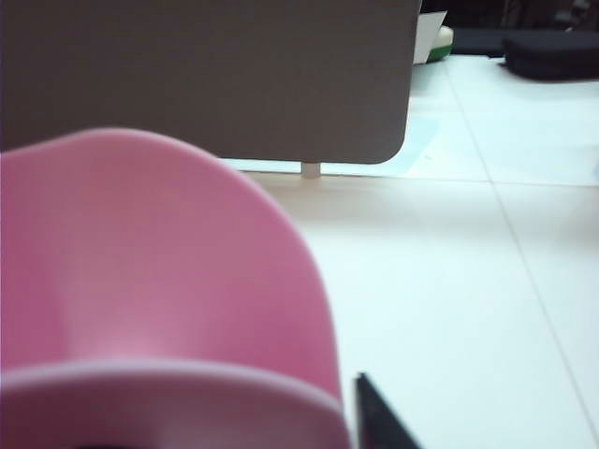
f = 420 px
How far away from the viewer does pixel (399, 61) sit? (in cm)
The picture puts pixel (399, 61) at a depth of 40.4 cm.
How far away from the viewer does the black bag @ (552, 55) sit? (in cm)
The picture puts the black bag @ (552, 55) at a depth of 72.6 cm.
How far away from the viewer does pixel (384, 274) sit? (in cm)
The picture puts pixel (384, 274) at a depth of 35.5 cm.
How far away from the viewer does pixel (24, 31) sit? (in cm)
The picture puts pixel (24, 31) at a depth of 42.8 cm.
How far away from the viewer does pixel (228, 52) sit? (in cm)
The picture puts pixel (228, 52) at a depth of 41.5 cm.
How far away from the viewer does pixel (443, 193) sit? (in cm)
The picture puts pixel (443, 193) at a depth of 45.8 cm.
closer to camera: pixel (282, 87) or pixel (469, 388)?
Between pixel (282, 87) and pixel (469, 388), the one closer to the camera is pixel (469, 388).
